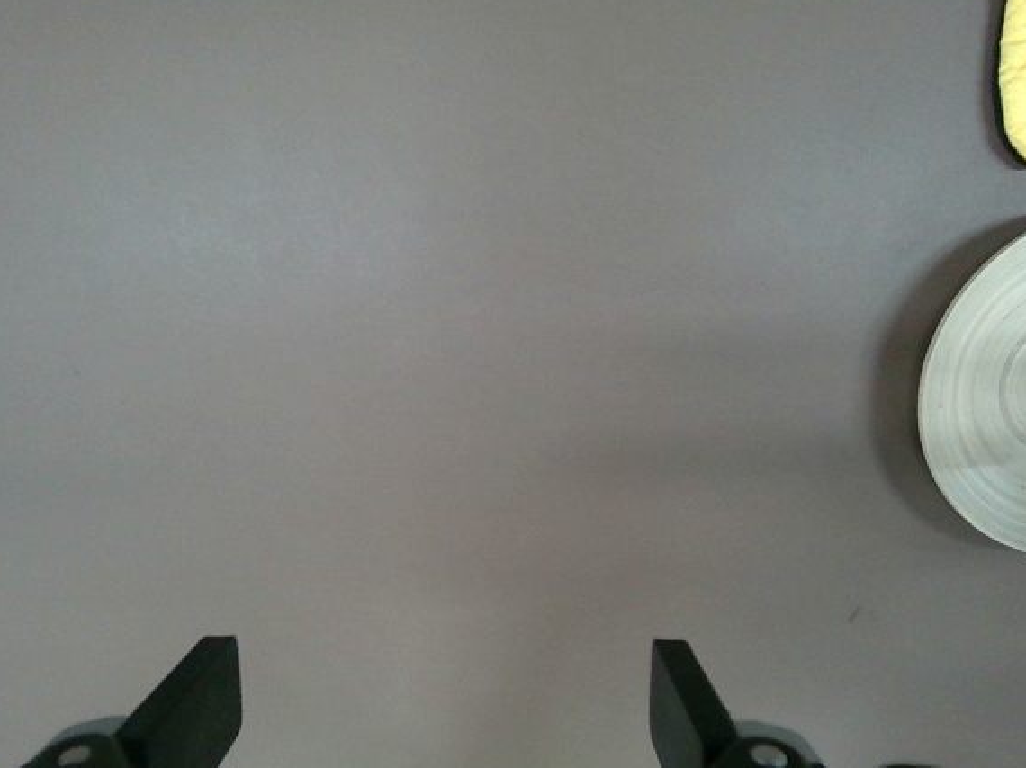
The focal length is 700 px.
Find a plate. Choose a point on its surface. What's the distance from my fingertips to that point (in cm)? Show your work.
Where the fingertips would meet: pixel (446, 679), depth ~ 16.4 cm
Plate: pixel (998, 410), depth ~ 60.1 cm
Forward = object depth - fingertip depth = 60.1 - 16.4 = 43.7 cm
Right of the fingertips ~ 45.2 cm
Down from the fingertips ~ -6.7 cm
Straight-line distance = sqrt(forward**2 + right**2 + down**2) = sqrt(43.7**2 + 45.2**2 + (-6.7)**2) = 63.2 cm
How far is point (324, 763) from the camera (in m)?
0.696
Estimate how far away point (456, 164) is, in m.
0.581
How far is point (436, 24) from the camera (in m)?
0.561
